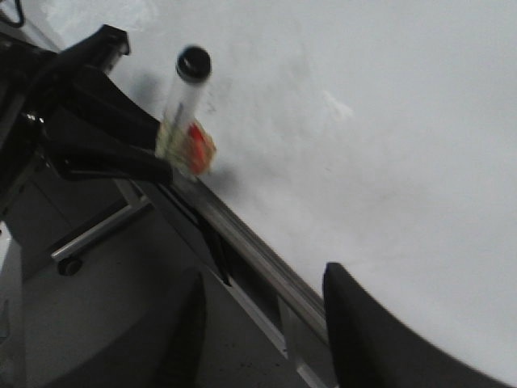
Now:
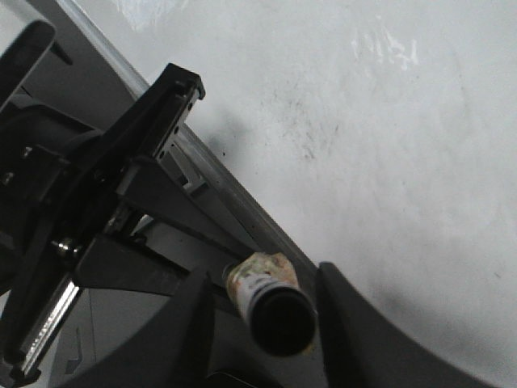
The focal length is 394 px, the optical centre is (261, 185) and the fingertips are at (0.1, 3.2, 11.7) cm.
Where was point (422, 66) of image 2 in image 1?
[278, 32]
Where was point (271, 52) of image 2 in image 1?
[182, 33]
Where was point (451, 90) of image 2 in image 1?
[294, 46]
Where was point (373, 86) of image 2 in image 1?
[249, 50]
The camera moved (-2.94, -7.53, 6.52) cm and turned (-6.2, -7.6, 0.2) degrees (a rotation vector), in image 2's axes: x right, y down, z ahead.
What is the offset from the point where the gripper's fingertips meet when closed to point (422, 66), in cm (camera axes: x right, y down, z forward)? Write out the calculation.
Match in image 1: (278, 32)
Lens distortion: small
Without the rotation = (278, 32) rotated by (6.2, 7.6, -0.2) degrees = (333, -22)
Parallax in x = 333 - 422 = -89 px
Pixels from centre = 333 - 261 = 72 px
Depth = (focal length · move right - pixels from centre · move ahead) / parallax = (394 · (-2.94) - 72 · 6.52) / (-89) = (-1158.36 - 469.44) / (-89) = -1627.8 / (-89) = 18.3 cm
Right of the camera = (x - centre x) · depth / focal length = (422 - 261) · 18.3 / 394 = 7.5 cm
Down from the camera = (y - centre y) · depth / focal length = (66 - 185) · 18.3 / 394 = -5.5 cm
Offset = (right, down, depth) - fingertips = (7.5, -5.5, 18.3) - (0.1, 3.2, 11.7) = (7.4, -8.7, 6.6) cm
Would closing now pinch that exact spot? no
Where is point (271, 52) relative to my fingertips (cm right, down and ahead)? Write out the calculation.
Match in image 1: (182, 33)
Lens distortion: small
Without the rotation = (182, 33) rotated by (6.2, 7.6, -0.2) degrees = (232, -15)
Parallax in y = -15 - 52 = -67 px
Pixels from centre = -15 - 185 = -200 px
Depth = (focal length · move down - pixels from centre · move ahead) / parallax = (394 · (-7.53) - (-200) · 6.52) / (-67) = (-2966.82 - (-1304)) / (-67) = -1662.82 / (-67) = 24.8 cm
Right of the camera = (x - centre x) · depth / focal length = (271 - 261) · 24.8 / 394 = 0.6 cm
Down from the camera = (y - centre y) · depth / focal length = (52 - 185) · 24.8 / 394 = -8.4 cm
Offset = (right, down, depth) - fingertips = (0.6, -8.4, 24.8) - (0.1, 3.2, 11.7) = (0.5, -11.6, 13.1) cm
Would closing now pinch that exact spot? no
